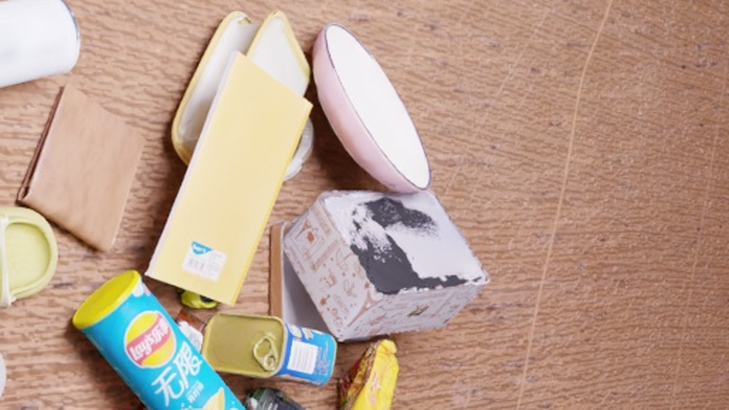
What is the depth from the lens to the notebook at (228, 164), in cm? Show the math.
Edge pixels: (273, 76), (187, 290)
Real size across the line of sight ≈ 20.8 cm
Apparent size = √((273 − 187)² + (290 − 76)²) = 231 px
Focal length ≈ 1300 px
Depth = focal length × real size ÷ apparent size = 1300 × 20.8 ÷ 231 = 117.1 cm
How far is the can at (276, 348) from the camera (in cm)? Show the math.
Edge pixels: (202, 340), (335, 356)
Real size across the line of sight ≈ 12.9 cm
Apparent size = √((335 − 202)² + (356 − 340)²) = 134 px
Depth = focal length × real size ÷ apparent size = 1300 × 12.9 ÷ 134 = 125.1 cm
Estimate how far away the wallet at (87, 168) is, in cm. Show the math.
Edge pixels: (109, 110), (61, 228)
Real size across the line of sight ≈ 11.0 cm
Apparent size = √((109 − 61)² + (228 − 110)²) = 127 px
Depth = focal length × real size ÷ apparent size = 1300 × 11.0 ÷ 127 = 112.6 cm
